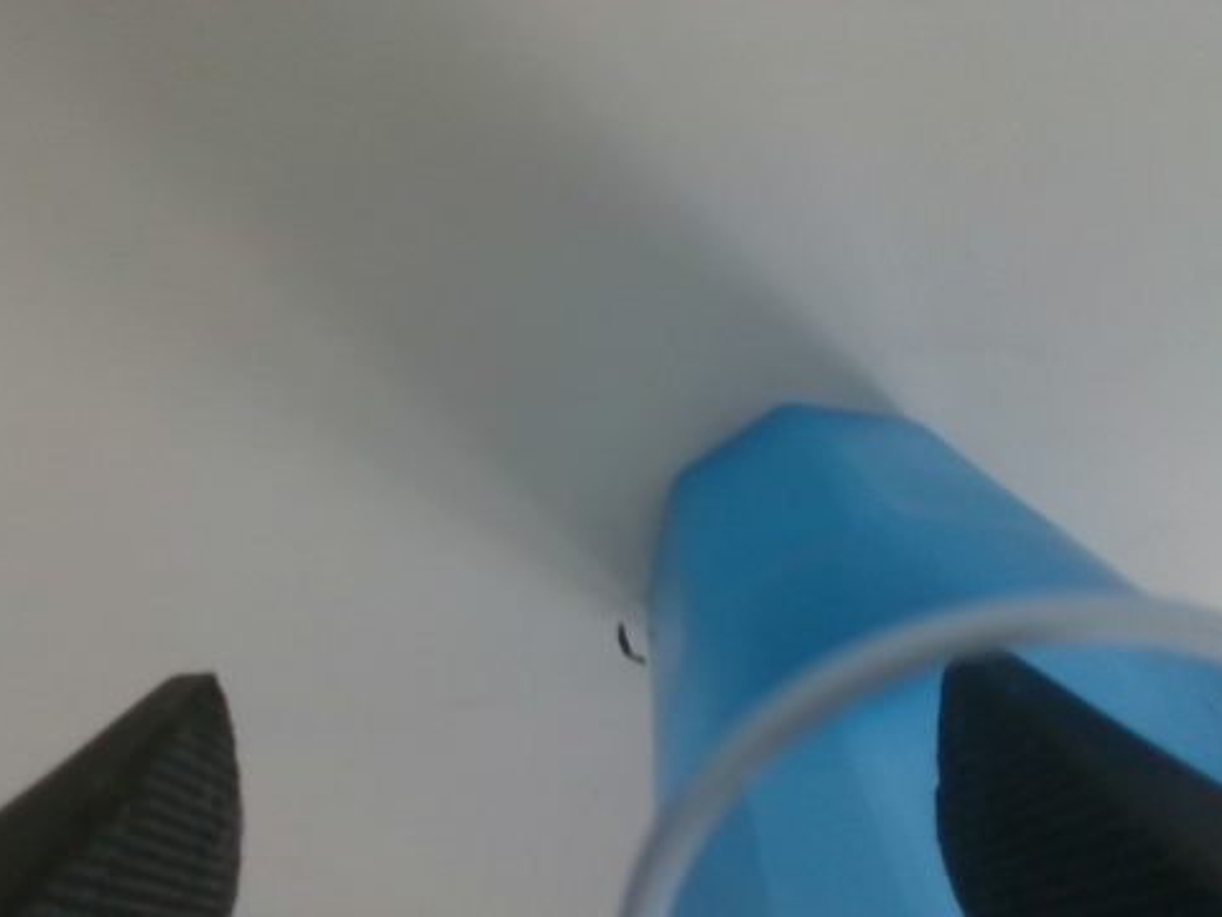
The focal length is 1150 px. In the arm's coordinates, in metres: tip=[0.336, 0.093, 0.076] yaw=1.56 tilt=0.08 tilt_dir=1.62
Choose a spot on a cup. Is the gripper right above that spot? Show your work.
Cup: at (864, 574)
Where the gripper would land: (553, 539)
Gap right in the picture ≈ 0.042 m
Gap up in the picture ≈ -0.002 m
Picture right, in the arm's axes = (cos(yaw), sin(yaw)) = (cos(1.56), sin(1.56)) = (0.011, 1.000)
Picture up, in the arm's axes = (-sin(yaw), cos(yaw)) = (-1.000, 0.011)
Move = gap right × picture right + gap up × picture up = 0.042 × (0.011, 1.000) + (-0.002) × (-1.000, 0.011) = (0.002, 0.042) m
Goal = tip + move = (0.336, 0.093) + (0.002, 0.042) = (0.338, 0.135) m
Length of the move = √(0.002² + 0.042²) = 0.042 m
Lined up (within 0.02 m)? 0.042 ≥ 0.02, so no
